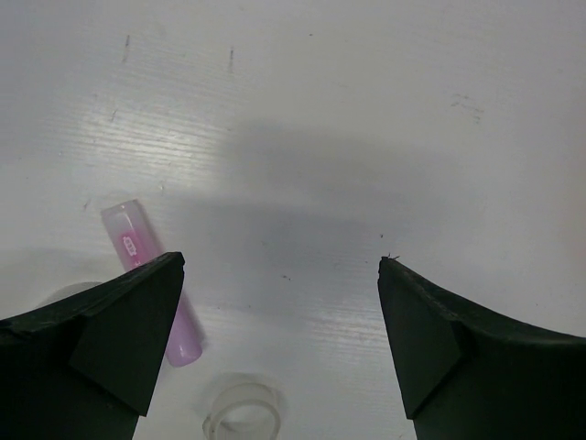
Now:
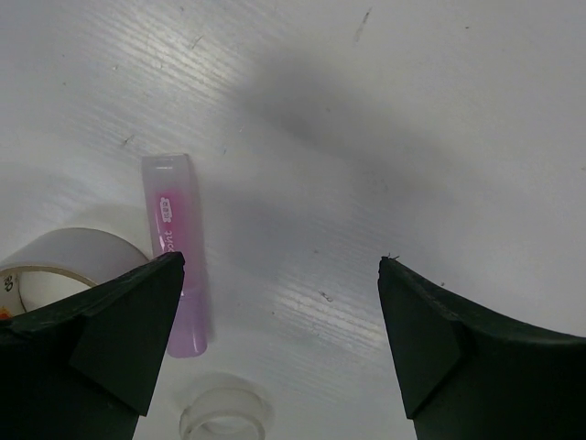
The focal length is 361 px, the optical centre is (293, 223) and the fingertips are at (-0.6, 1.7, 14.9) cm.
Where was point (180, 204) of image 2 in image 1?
[140, 238]
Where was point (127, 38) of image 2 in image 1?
[62, 129]
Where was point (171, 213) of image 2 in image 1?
[135, 246]
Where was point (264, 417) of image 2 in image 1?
[277, 403]
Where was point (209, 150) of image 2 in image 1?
[151, 191]
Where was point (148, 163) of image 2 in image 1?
[106, 215]
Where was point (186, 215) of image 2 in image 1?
[147, 245]
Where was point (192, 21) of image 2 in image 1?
[105, 101]
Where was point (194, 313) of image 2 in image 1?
[181, 325]
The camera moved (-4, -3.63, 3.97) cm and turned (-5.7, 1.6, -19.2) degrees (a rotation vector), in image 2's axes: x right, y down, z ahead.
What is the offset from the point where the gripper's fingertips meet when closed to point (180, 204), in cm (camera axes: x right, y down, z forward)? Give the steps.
Same point in image 1: (140, 238)
Lens distortion: small
Corrected for the turn = (140, 238) rotated by (5.7, -1.6, 19.2) degrees = (137, 149)
Parallax in y = 149 - 204 = -55 px
Pixels from centre = 149 - 223 = -74 px
Depth = (focal length · move down - pixels from centre · move ahead) / parallax = (361 · (-3.63) - (-74) · 3.97) / (-55) = (-1310.43 - (-293.78)) / (-55) = -1016.65 / (-55) = 18.5 cm
Right of the camera = (x - centre x) · depth / focal length = (180 - 293) · 18.5 / 361 = -5.8 cm
Down from the camera = (y - centre y) · depth / focal length = (204 - 223) · 18.5 / 361 = -1.0 cm
From the fingertips = (right, down, depth) - fingertips = (-5.8, -1.0, 18.5) - (-0.6, 1.7, 14.9) = (-5.2, -2.7, 3.6) cm
Between the fingers? no
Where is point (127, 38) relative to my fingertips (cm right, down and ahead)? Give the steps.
Same point in image 1: (62, 129)
Lens distortion: small
Corrected for the turn = (62, 129) rotated by (5.7, -1.6, 19.2) degrees = (90, 10)
Parallax in x = 90 - 127 = -37 px
Pixels from centre = 90 - 293 = -203 px
Depth = (focal length · move right - pixels from centre · move ahead) / parallax = (361 · (-4) - (-203) · 3.97) / (-37) = (-1444 - (-805.91)) / (-37) = -638.09 / (-37) = 17.2 cm
Right of the camera = (x - centre x) · depth / focal length = (127 - 293) · 17.2 / 361 = -7.9 cm
Down from the camera = (y - centre y) · depth / focal length = (38 - 223) · 17.2 / 361 = -8.8 cm
From the fingertips = (right, down, depth) - fingertips = (-7.9, -8.8, 17.2) - (-0.6, 1.7, 14.9) = (-7.3, -10.5, 2.3) cm
Between the fingers? no
